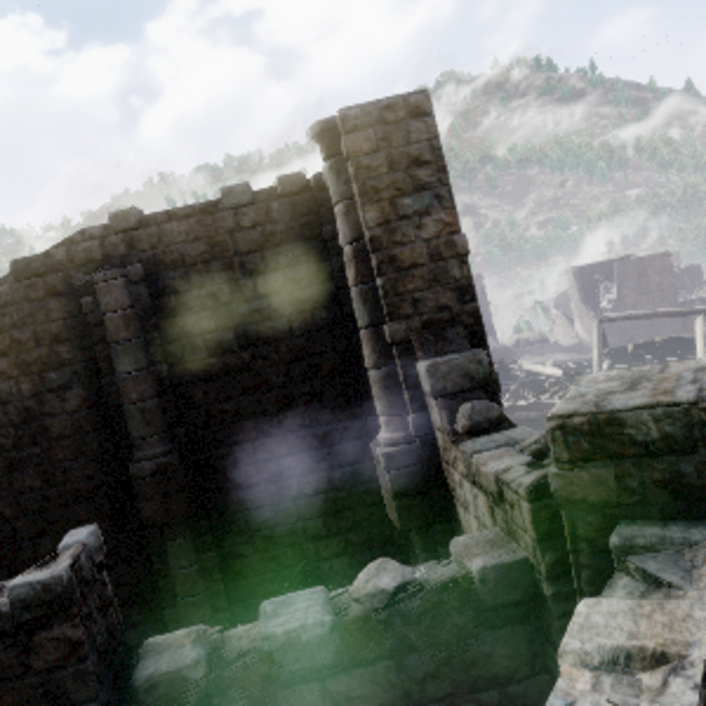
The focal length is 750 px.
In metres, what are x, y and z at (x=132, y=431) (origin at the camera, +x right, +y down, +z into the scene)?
(-4.42, 1.58, 14.69)

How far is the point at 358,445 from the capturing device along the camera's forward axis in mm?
15831

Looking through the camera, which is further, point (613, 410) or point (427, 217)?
point (427, 217)

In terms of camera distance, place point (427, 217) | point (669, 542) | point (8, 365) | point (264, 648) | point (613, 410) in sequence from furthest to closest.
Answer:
1. point (8, 365)
2. point (427, 217)
3. point (264, 648)
4. point (613, 410)
5. point (669, 542)

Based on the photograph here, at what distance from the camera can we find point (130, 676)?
6.60 meters

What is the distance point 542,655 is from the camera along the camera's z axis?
6580mm

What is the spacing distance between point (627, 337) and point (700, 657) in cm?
5932

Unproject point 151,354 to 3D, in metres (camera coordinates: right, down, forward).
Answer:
(-4.08, 0.03, 14.87)

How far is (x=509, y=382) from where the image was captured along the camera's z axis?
4494 centimetres

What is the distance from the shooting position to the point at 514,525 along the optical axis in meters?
6.64

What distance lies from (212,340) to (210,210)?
2.63 m

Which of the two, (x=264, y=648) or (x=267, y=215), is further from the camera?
(x=267, y=215)

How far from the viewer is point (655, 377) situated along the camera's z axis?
5831 mm

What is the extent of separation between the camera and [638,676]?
364 centimetres

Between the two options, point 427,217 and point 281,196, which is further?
point 281,196

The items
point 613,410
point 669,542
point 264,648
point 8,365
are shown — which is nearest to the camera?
point 669,542

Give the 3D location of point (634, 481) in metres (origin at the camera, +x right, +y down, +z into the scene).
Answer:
(1.87, 0.87, 5.25)

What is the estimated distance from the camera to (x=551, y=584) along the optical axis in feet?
20.2

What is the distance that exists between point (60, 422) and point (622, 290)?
2044 inches

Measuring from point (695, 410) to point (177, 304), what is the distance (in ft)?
38.6

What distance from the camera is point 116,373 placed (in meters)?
14.6

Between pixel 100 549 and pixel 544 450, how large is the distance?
4250 mm

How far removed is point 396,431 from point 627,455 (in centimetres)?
602
